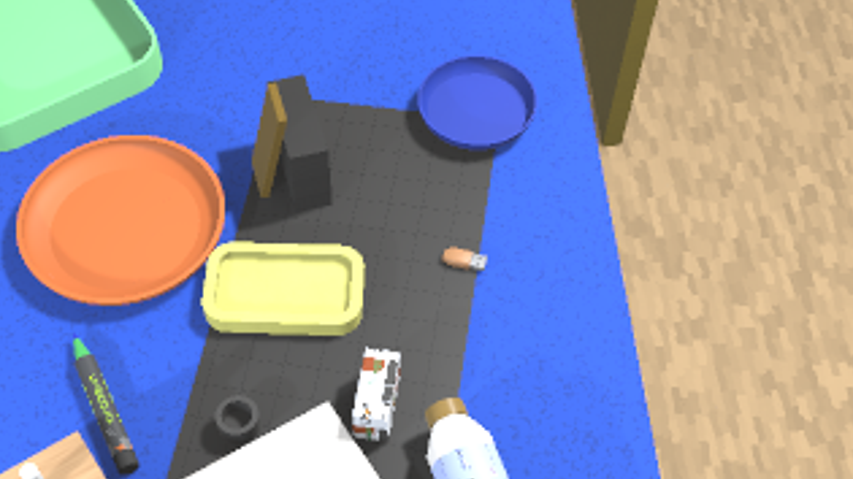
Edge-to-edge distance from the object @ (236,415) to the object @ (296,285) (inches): 2.6
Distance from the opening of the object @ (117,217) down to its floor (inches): 0.7
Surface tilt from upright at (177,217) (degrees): 90
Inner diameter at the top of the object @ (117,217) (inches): 6.4
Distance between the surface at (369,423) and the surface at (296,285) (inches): 5.7
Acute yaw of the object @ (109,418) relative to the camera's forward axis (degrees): 29
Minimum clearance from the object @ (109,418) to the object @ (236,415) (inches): 2.5
